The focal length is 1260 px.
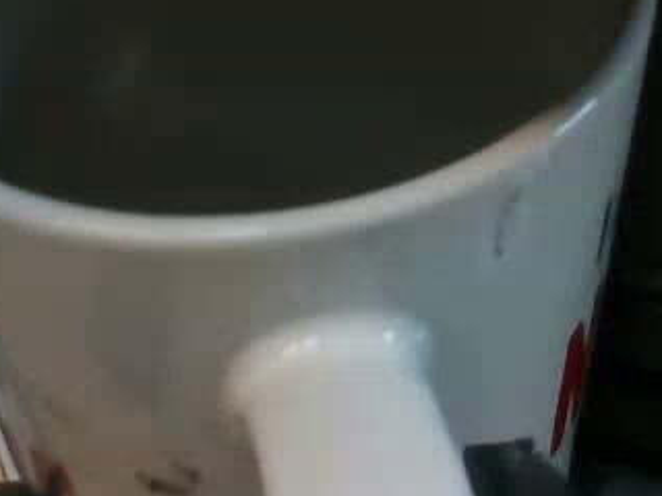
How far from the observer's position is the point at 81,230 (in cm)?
10.0

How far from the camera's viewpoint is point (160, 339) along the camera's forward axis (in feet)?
0.35

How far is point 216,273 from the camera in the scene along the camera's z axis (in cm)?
10.1

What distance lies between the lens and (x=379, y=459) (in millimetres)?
94

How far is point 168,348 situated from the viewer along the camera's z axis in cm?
10.8

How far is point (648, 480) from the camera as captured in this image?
0.665ft

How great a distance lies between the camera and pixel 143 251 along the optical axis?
0.10 m

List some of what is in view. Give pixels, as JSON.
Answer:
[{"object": "mug", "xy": [238, 170]}]

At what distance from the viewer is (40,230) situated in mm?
102
